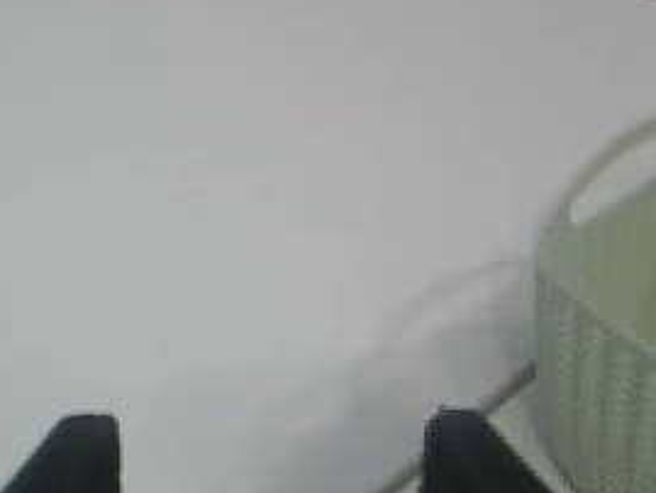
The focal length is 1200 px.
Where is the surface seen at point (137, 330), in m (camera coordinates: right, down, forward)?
(-0.076, 0.033, 0.475)

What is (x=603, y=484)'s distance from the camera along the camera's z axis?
0.39 m

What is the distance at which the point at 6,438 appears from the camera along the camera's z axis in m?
0.43

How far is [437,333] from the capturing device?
0.48 m

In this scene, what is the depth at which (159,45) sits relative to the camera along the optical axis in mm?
651

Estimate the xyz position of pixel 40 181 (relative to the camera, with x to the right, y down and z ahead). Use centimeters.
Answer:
(-13.4, -3.0, 55.2)

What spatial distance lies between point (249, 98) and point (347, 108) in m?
0.05

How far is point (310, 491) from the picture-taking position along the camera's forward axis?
1.364 ft

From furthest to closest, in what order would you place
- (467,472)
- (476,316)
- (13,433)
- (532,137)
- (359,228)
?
(532,137)
(359,228)
(476,316)
(13,433)
(467,472)

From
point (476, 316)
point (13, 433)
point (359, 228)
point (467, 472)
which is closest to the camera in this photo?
point (467, 472)

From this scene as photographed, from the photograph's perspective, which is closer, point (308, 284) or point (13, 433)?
point (13, 433)

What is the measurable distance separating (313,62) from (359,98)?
0.04 m

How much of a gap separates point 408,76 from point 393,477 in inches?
10.58

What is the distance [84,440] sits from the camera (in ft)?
0.36

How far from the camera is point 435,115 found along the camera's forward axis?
60.0 centimetres

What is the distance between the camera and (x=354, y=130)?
1.933 ft

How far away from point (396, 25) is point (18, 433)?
1.123 feet

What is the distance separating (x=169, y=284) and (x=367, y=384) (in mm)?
97

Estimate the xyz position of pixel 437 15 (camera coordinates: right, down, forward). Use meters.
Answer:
(0.062, -0.132, 0.683)

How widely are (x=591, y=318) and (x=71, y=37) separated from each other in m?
0.40

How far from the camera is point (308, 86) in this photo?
24.42 inches

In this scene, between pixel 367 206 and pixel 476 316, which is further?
pixel 367 206

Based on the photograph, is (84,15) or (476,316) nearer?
(476,316)
